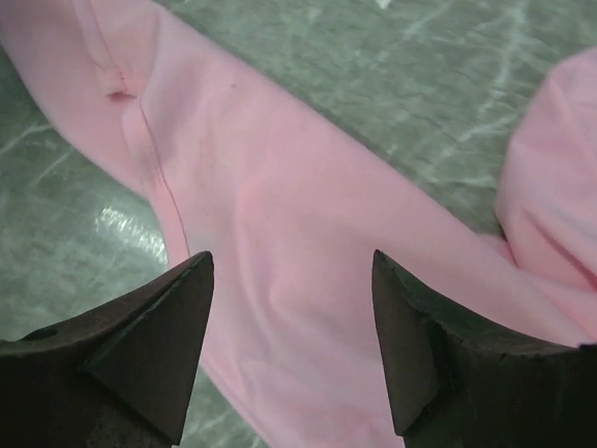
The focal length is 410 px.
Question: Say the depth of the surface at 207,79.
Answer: approx. 23.5 cm

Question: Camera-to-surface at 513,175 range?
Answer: approx. 26.2 cm

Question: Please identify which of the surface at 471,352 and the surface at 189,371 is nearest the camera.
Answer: the surface at 471,352

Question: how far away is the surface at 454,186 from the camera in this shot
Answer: approx. 26.6 cm

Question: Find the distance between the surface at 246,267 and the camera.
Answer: approx. 25.6 cm

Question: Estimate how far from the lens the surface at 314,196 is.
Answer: approx. 24.7 cm

